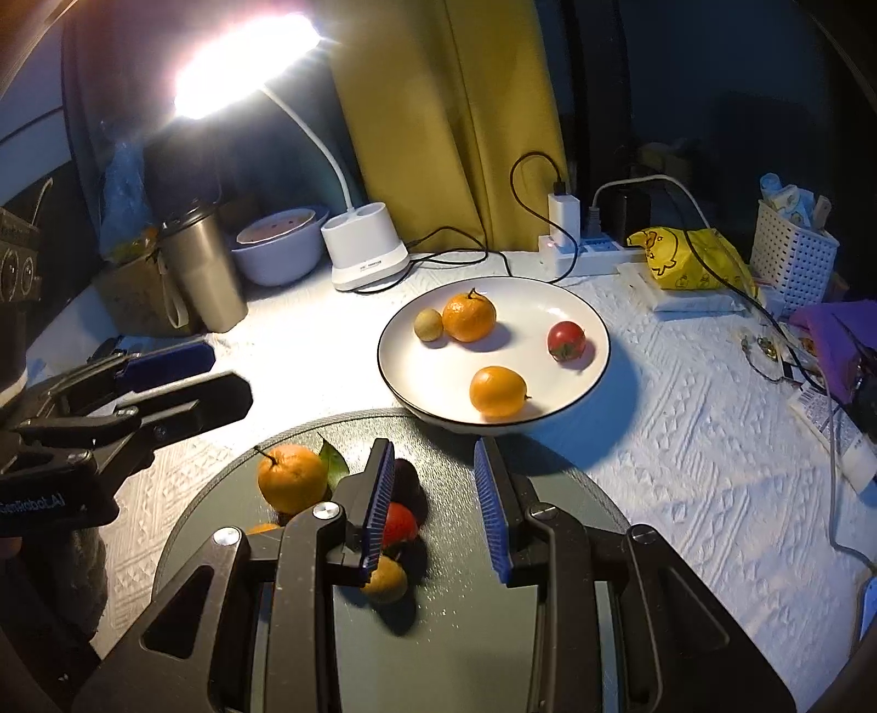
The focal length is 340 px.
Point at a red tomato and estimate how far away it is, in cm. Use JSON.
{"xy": [568, 343], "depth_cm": 23.4}
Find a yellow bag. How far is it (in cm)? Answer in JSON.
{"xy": [674, 266], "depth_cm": 26.1}
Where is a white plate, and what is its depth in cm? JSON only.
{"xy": [427, 377], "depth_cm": 26.2}
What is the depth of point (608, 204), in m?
0.34
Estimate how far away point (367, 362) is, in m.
0.29
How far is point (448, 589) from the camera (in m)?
0.14
